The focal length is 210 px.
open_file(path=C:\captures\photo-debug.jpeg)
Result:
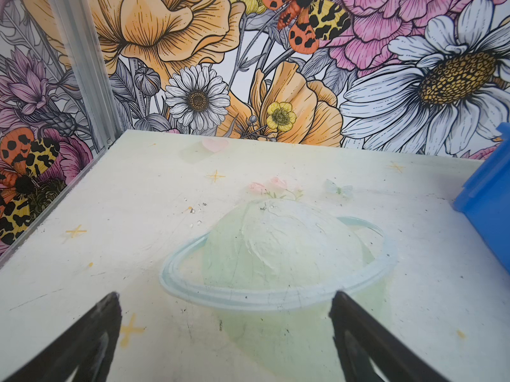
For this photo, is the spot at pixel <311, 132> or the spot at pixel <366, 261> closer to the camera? the spot at pixel <366, 261>
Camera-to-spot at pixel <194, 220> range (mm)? around 278 millimeters
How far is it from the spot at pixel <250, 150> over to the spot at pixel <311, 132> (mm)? around 140 millimeters
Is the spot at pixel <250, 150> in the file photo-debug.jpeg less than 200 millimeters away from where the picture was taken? no
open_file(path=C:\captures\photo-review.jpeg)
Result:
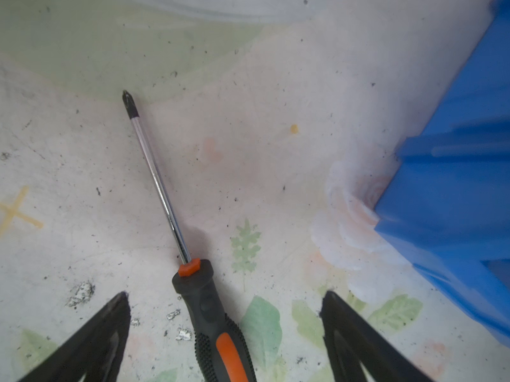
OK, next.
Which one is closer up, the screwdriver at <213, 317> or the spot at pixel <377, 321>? the screwdriver at <213, 317>
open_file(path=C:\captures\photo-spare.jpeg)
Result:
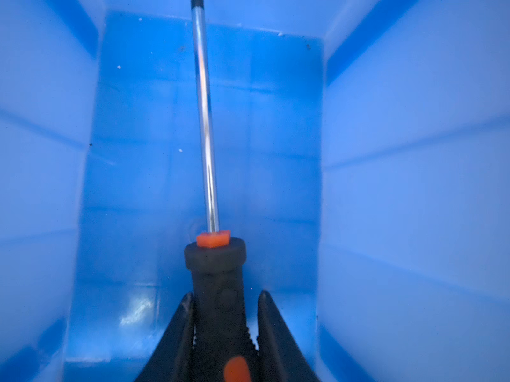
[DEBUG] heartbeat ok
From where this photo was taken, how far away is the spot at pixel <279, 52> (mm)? around 125 millimeters
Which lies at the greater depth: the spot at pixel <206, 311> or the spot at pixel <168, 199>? the spot at pixel <168, 199>
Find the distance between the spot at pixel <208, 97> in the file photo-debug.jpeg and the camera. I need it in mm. around 419 millimeters
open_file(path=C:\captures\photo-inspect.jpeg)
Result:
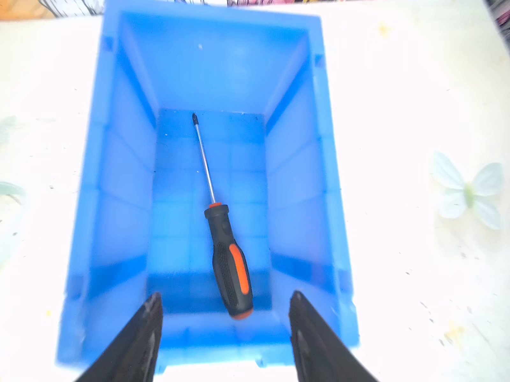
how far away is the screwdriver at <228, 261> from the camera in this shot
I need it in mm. around 198 millimeters
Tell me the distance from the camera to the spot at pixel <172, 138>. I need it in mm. around 235 millimeters
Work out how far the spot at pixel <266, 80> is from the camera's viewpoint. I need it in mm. around 206 millimeters
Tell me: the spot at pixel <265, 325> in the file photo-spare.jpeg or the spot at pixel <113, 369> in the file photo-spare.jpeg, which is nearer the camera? the spot at pixel <265, 325> in the file photo-spare.jpeg
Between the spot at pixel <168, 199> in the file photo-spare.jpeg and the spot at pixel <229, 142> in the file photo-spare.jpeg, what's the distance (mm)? around 45 millimeters
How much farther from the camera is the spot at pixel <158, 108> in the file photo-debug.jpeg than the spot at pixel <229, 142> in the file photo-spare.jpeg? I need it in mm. 313 millimeters
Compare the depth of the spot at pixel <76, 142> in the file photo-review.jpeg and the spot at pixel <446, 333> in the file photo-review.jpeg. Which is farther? the spot at pixel <446, 333> in the file photo-review.jpeg
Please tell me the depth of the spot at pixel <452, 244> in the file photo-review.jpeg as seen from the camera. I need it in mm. around 118 millimeters
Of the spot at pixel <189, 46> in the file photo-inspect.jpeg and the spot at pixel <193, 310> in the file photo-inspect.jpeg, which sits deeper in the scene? the spot at pixel <193, 310> in the file photo-inspect.jpeg
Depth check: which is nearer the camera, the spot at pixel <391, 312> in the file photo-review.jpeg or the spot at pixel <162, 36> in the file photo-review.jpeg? the spot at pixel <162, 36> in the file photo-review.jpeg
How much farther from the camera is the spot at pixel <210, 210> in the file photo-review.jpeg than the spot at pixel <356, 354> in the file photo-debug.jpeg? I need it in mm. 53 millimeters
